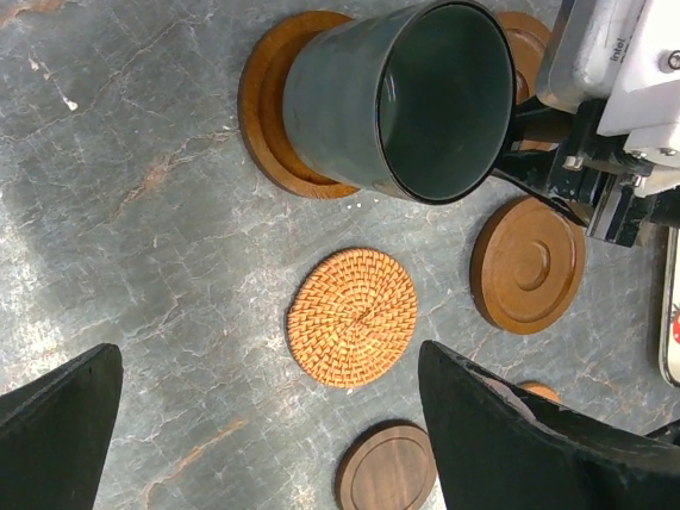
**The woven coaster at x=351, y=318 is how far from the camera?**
35.3 cm

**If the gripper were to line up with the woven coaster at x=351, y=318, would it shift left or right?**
right

